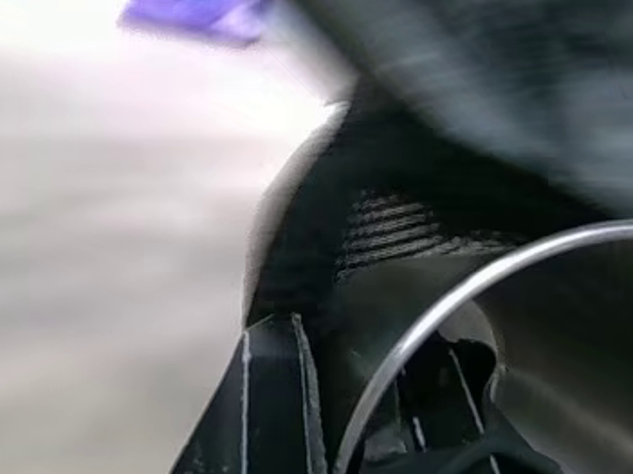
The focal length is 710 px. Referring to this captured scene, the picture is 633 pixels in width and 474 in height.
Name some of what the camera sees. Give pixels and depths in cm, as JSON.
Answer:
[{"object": "shiny steel cup", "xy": [619, 429], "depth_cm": 11.1}]

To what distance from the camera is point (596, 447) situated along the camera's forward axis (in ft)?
0.370

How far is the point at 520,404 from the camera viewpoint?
0.391ft

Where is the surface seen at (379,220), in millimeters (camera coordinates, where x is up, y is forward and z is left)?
(2, 91, -8)

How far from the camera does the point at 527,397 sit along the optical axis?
0.391 ft

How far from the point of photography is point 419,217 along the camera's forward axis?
0.090 m

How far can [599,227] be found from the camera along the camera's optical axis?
68 mm

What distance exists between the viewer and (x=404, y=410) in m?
0.070

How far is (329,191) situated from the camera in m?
0.090

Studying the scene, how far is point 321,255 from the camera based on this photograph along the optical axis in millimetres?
91
